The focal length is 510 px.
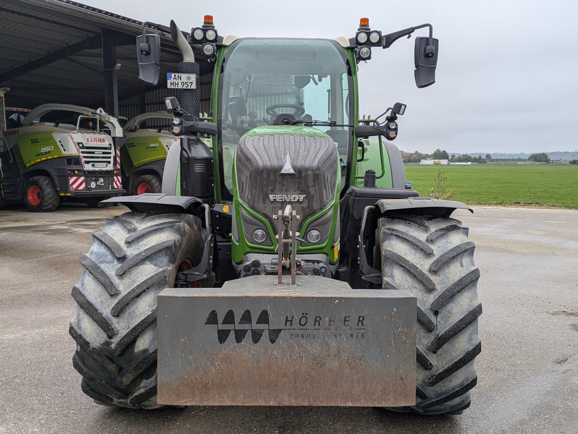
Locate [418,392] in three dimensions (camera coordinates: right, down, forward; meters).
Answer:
(0.64, 0.87, 2.50)

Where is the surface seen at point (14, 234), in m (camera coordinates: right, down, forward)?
(-5.59, 0.36, 10.33)

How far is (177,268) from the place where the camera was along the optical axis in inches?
114

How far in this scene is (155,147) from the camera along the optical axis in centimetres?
1661

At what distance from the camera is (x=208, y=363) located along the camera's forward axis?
86.2 inches

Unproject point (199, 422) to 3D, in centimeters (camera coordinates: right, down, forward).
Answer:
(-49, 113, 278)

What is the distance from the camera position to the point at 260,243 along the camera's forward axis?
304 centimetres

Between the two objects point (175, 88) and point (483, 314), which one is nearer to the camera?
point (175, 88)

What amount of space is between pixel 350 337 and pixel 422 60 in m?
2.43

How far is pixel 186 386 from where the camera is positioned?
2.20 meters

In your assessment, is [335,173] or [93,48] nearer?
[335,173]

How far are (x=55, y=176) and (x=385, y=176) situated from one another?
496 inches

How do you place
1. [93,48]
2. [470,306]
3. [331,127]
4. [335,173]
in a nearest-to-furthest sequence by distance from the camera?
[470,306], [335,173], [331,127], [93,48]

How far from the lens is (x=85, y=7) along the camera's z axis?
13.5 meters

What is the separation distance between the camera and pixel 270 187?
2963mm

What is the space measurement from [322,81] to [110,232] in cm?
206

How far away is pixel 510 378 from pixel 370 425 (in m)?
1.29

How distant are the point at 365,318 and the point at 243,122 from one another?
2.25 metres

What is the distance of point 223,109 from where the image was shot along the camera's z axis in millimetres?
4012

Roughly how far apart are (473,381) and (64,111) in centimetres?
1764

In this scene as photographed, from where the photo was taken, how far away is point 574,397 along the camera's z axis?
3172mm

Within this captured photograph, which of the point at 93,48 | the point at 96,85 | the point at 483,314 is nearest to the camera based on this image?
the point at 483,314

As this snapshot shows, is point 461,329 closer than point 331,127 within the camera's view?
Yes
